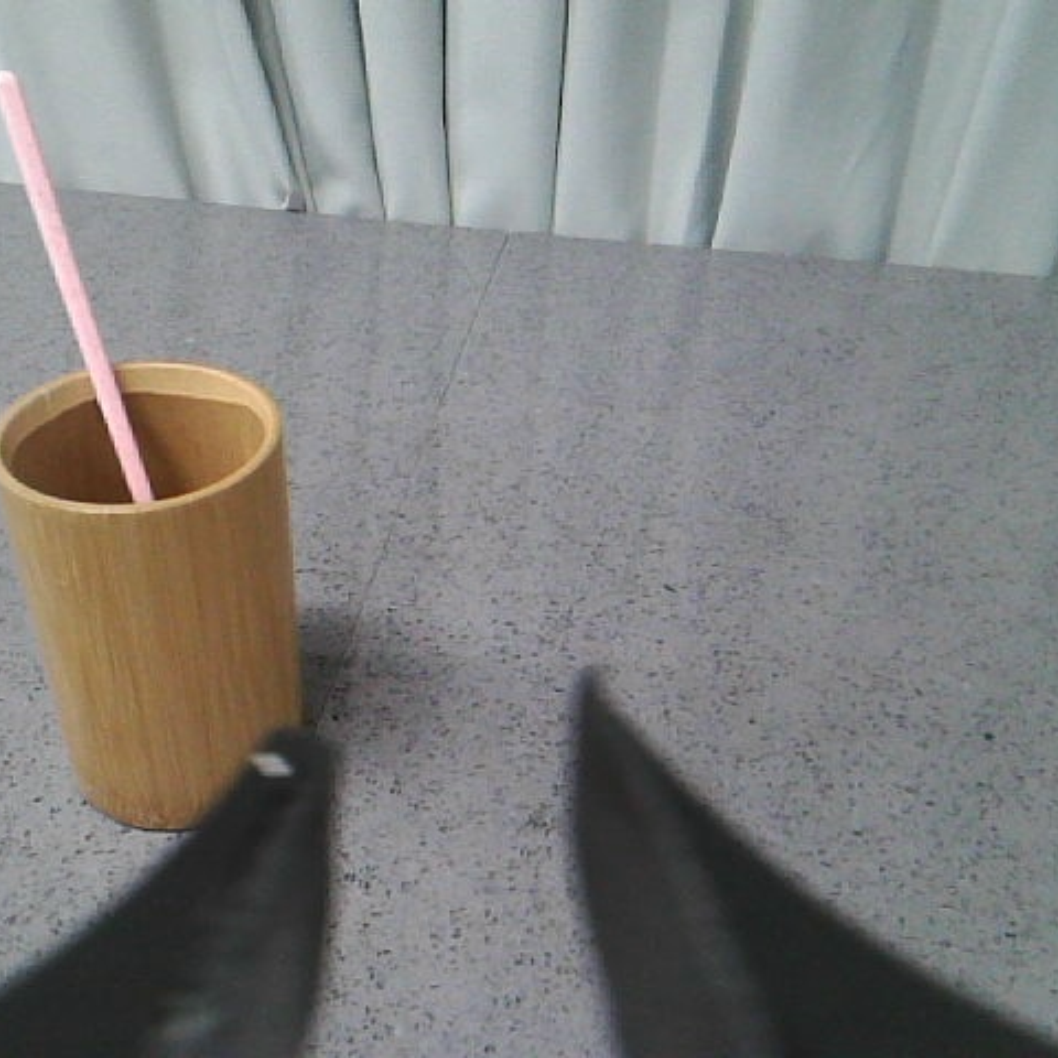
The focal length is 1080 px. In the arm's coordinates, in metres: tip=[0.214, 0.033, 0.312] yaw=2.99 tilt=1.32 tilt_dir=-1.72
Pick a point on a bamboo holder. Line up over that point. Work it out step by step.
Bamboo holder: at (162, 602)
Spot straight below the gripper: below the picture
Offset right in the picture ≈ -0.080 m
Offset up in the picture ≈ 0.154 m
Picture right, in the arm's axes = (cos(yaw), sin(yaw)) = (cos(2.99), sin(2.99)) = (-0.989, 0.151)
Picture up, in the arm's axes = (-sin(yaw), cos(yaw)) = (-0.151, -0.989)
Move = offset right × picture right + offset up × picture up = -0.080 × (-0.989, 0.151) + 0.154 × (-0.151, -0.989) = (0.056, -0.164) m
New position = tip + move = (0.214, 0.033) + (0.056, -0.164) = (0.270, -0.131) m
Distance to move = √(0.056² + (-0.164)²) = 0.173 m
Already lined up (within 0.02 m)? 0.173 ≥ 0.02, so no
